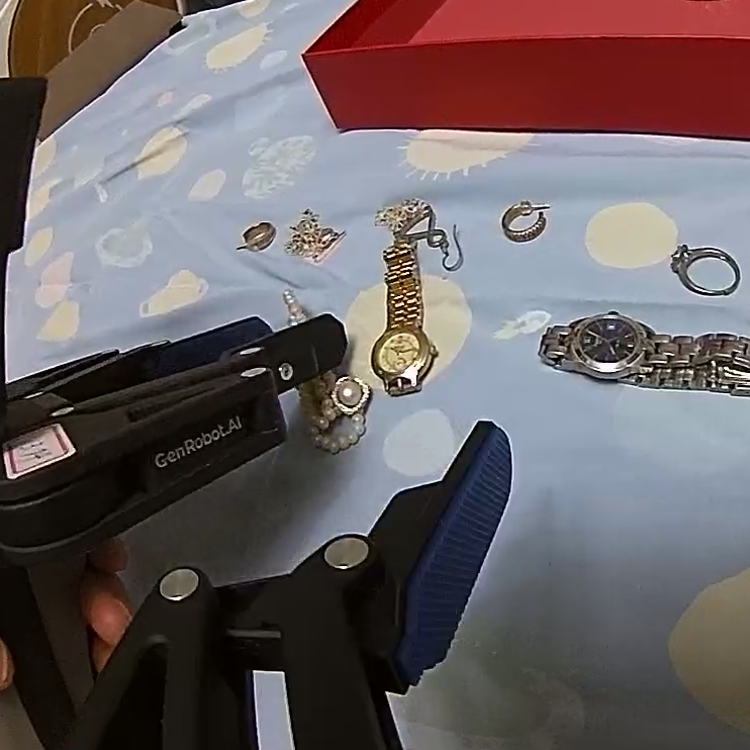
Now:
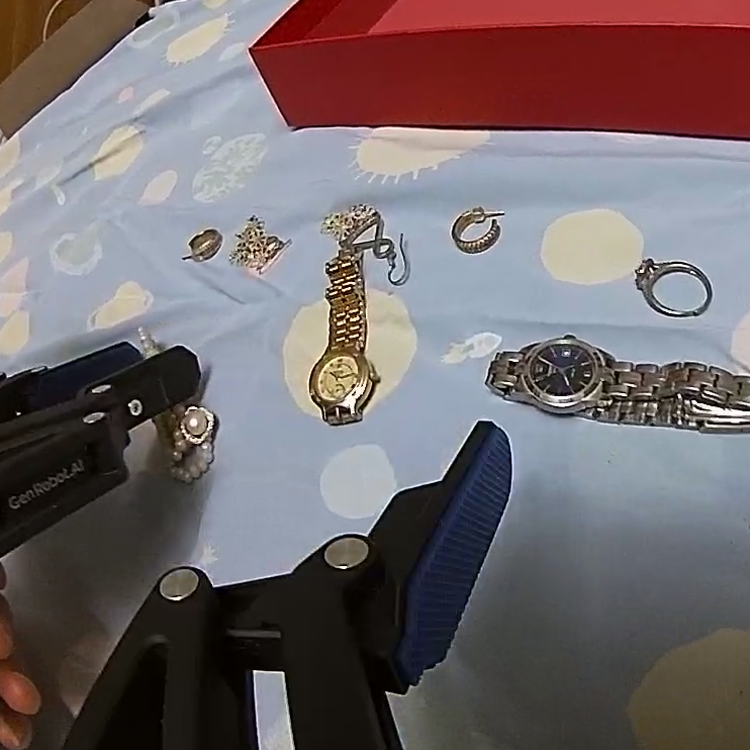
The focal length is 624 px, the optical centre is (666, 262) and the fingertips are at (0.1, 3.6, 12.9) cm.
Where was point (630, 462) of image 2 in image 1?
[668, 422]
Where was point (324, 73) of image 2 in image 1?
[372, 79]
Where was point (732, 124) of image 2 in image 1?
out of view
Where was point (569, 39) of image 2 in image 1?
[607, 50]
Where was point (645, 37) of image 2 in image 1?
[676, 49]
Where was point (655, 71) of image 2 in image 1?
[685, 79]
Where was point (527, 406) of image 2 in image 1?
[575, 374]
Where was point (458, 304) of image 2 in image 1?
[510, 286]
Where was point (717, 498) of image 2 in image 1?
[747, 453]
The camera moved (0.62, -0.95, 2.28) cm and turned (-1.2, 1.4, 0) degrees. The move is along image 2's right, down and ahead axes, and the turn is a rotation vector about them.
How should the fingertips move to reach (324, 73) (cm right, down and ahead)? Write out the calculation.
Same point in image 1: (372, 79)
Lens distortion: too large to triangulate
Depth by eye ≈ 23.3 cm
Right of the camera ≈ -14.9 cm
Down from the camera ≈ -8.2 cm
From the fingertips = (right, down, depth) - fingertips = (-14.9, -8.2, 23.3) - (0.1, 3.6, 12.9) = (-15.0, -11.8, 10.4) cm
Between the fingers? no
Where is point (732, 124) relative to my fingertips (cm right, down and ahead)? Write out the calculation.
Same point in image 1: out of view, so can't triangulate
Depth by eye ≈ 22.8 cm
Right of the camera = (x - centre x) · depth / focal length = (732 - 666) · 22.8 / 624 = 2.4 cm
Down from the camera = (y - centre y) · depth / focal length = (124 - 262) · 22.8 / 624 = -5.0 cm
From the fingertips = (right, down, depth) - fingertips = (2.4, -5.0, 22.8) - (0.1, 3.6, 12.9) = (2.3, -8.6, 9.9) cm
Between the fingers? no
